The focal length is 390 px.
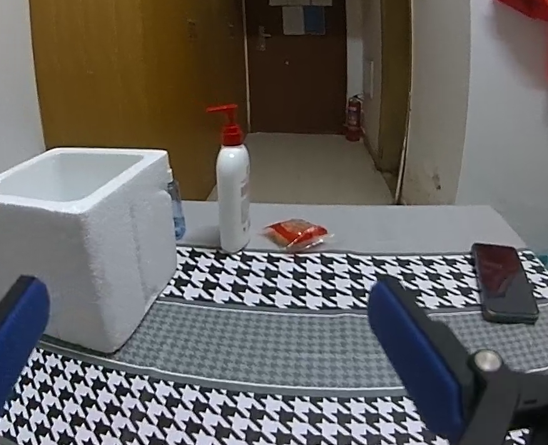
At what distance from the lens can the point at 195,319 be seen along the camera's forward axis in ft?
1.343

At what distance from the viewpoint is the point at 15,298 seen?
0.084 meters

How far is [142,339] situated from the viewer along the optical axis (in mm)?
374

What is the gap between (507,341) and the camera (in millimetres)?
356

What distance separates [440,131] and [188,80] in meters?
1.348

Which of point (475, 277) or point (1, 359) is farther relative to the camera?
point (475, 277)

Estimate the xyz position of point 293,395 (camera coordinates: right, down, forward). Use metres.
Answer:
(0.023, 0.156, 0.320)

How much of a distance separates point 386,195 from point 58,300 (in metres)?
2.507

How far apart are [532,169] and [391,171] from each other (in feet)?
5.435

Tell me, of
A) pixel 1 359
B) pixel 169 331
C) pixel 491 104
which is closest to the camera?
pixel 1 359

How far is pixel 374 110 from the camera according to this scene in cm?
307.0

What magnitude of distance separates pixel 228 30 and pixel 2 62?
208.1 cm

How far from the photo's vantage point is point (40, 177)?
0.405 meters

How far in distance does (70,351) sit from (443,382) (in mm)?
375

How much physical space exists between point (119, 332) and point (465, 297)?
1.307 feet

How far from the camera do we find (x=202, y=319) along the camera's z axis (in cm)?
41.0

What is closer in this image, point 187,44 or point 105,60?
point 105,60

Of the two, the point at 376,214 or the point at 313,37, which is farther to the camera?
the point at 313,37

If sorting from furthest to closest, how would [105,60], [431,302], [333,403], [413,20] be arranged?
[413,20]
[105,60]
[431,302]
[333,403]

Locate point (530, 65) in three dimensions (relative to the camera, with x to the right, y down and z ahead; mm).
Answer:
(1025, -539, 1149)

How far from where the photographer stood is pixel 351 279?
0.479 metres

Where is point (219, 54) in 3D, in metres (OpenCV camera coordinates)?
(-0.382, -1.238, 2.624)

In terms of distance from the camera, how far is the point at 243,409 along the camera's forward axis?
30.5 cm
